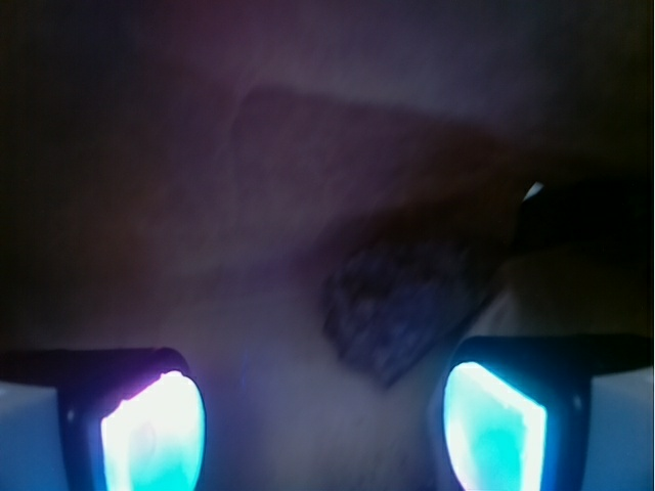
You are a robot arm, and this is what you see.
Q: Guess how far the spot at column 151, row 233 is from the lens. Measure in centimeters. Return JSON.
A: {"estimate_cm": 9.6}
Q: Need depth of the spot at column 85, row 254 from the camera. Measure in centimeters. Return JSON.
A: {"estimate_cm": 9.3}
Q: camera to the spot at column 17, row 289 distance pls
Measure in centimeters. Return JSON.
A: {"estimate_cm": 8.9}
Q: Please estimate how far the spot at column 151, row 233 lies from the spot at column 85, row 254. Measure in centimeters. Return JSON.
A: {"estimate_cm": 2.0}
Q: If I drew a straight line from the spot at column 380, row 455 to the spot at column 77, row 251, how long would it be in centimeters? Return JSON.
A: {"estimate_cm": 9.9}
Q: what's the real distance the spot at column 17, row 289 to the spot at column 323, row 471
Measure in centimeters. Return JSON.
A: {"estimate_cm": 9.7}
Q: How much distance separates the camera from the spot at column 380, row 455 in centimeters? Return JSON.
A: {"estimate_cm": 8.3}
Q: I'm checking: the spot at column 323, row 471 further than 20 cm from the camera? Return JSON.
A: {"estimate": false}
